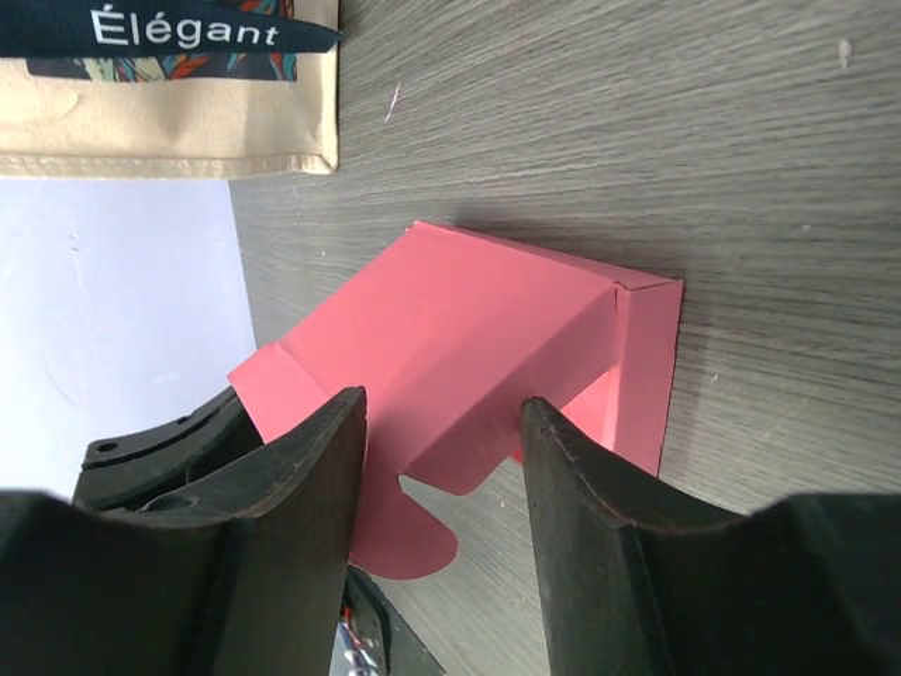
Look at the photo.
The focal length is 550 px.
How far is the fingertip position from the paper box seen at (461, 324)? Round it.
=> About 3 centimetres.
